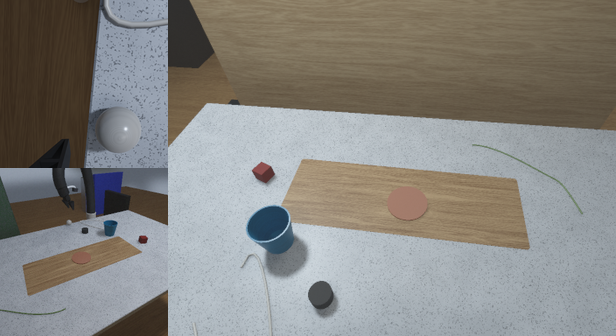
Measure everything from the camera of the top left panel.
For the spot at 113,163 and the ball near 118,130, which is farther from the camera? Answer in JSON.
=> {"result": "spot at 113,163"}
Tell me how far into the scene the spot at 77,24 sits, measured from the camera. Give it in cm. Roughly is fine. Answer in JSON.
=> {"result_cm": 91}
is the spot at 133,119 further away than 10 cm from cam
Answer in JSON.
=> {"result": true}
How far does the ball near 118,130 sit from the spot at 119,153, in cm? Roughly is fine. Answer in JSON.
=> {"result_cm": 6}
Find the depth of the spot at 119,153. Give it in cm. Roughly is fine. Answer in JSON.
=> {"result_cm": 24}
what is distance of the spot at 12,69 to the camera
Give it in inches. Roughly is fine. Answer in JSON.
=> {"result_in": 38}
